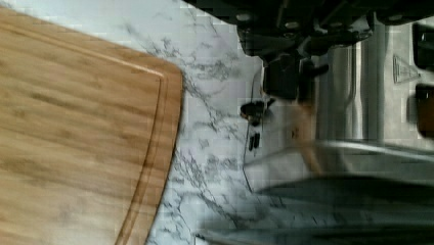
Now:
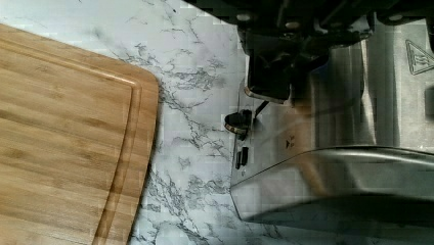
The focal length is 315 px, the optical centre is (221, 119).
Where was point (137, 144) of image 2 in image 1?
[165, 128]
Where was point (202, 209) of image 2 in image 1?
[218, 183]
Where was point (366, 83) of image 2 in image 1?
[359, 88]
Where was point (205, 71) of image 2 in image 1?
[222, 63]
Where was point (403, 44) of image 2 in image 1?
[391, 58]
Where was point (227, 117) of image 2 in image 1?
[243, 107]
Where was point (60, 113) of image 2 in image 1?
[100, 100]
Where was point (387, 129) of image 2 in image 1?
[372, 126]
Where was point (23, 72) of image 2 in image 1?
[67, 64]
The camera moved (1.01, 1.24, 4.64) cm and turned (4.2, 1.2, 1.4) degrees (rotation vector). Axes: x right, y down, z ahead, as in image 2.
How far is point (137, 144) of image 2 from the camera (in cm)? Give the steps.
Match in image 1: (165, 128)
Lens distortion: small
Without the rotation = (165, 128) rotated by (-4.2, -1.2, -1.4) degrees = (158, 153)
Parallax in x = 158 - 137 = 21 px
Pixels from centre = 158 - 221 = -63 px
Depth = (focal length · move right - pixels from centre · move ahead) / parallax = (315 · 1.01 - (-63) · 4.64) / 21 = (318.15 - (-292.32)) / 21 = 610.47 / 21 = 29.1 cm
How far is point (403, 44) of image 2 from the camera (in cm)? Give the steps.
Match in image 1: (391, 58)
Lens distortion: small
Without the rotation = (391, 58) rotated by (-4.2, -1.2, -1.4) degrees = (379, 78)
Parallax in y = 78 - 44 = 34 px
Pixels from centre = 78 - 119 = -41 px
Depth = (focal length · move down - pixels from centre · move ahead) / parallax = (315 · 1.24 - (-41) · 4.64) / 34 = (390.6 - (-190.24)) / 34 = 580.84 / 34 = 17.1 cm
